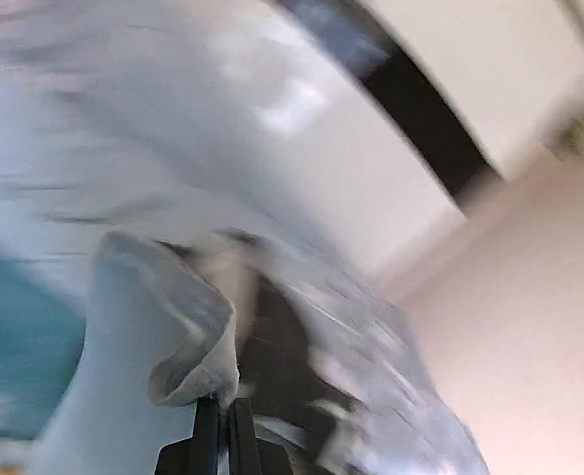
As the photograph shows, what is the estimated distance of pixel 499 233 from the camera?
259.0 cm

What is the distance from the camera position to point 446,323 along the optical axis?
8.429ft

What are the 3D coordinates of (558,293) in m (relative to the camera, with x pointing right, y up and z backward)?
(1.666, -0.256, -2.048)

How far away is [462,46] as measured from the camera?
4.803 feet

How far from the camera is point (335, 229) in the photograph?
180.1cm

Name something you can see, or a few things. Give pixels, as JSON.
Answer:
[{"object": "bunched sleeve cuff", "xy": [191, 347]}]

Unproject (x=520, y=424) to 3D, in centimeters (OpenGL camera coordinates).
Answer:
(137.0, -97.4, -183.9)

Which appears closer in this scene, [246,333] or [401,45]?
[246,333]

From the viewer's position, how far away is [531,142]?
1.659 m

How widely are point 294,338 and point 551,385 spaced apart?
209.4cm

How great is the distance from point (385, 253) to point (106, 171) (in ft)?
5.089

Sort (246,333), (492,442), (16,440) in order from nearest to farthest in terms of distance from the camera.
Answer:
(16,440) → (246,333) → (492,442)

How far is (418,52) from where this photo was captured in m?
1.479

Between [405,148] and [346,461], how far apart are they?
4.562ft

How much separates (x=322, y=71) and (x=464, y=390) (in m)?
1.990

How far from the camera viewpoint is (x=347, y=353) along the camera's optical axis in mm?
769

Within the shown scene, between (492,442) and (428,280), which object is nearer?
(492,442)

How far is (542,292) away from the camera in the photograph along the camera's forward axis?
2139mm
